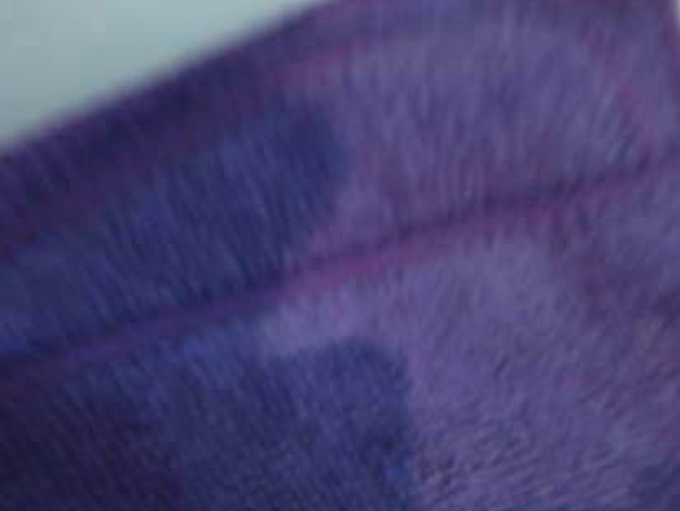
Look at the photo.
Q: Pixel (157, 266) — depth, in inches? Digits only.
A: 4.2
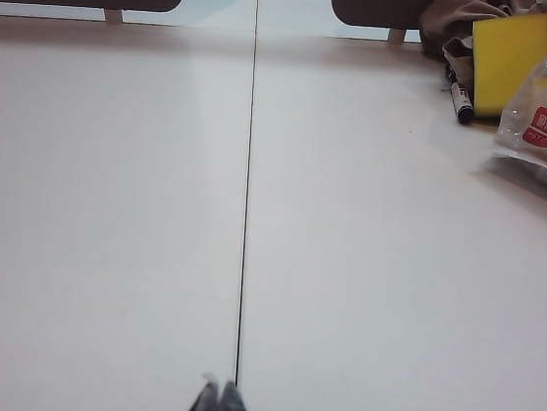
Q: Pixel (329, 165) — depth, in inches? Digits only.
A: 15.1
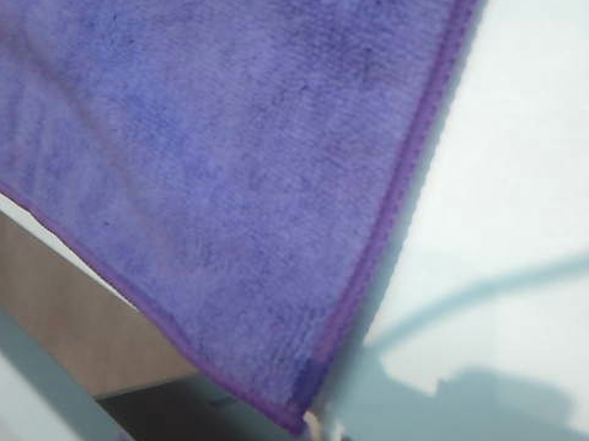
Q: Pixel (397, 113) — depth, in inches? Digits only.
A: 4.9
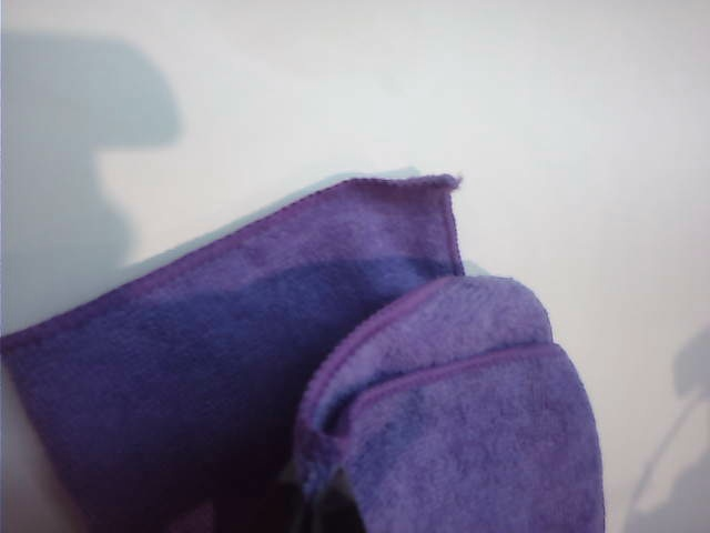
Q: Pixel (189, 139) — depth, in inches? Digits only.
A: 6.1
